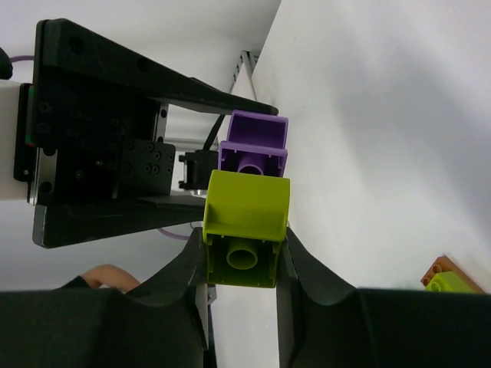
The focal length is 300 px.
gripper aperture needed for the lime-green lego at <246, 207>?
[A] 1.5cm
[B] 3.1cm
[B] 3.1cm
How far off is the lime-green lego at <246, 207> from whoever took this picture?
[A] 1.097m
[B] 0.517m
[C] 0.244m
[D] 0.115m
[D] 0.115m
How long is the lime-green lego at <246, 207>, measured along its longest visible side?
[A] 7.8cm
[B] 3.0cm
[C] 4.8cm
[C] 4.8cm
